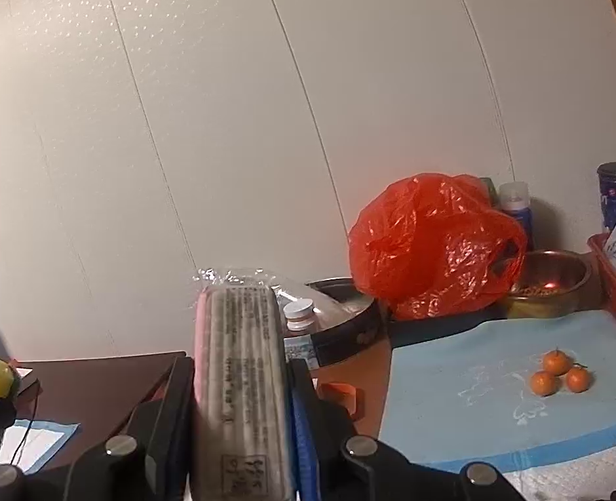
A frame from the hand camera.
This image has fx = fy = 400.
| the white panelled wall at 215,97 vs point 99,214 nearer | the white panelled wall at 215,97 |
| point 289,326 vs point 87,382 nearer | point 289,326 |
| point 399,431 vs point 63,142 nearer | point 399,431 |
| point 402,369 vs point 191,321 nearer | point 402,369 |
| real distance point 402,369 to the white panelled wall at 215,97 | 0.686 m |
| 3D dist point 99,214 to point 87,382 | 0.486 m |
| distance from point 63,142 to point 399,431 | 1.099 m |
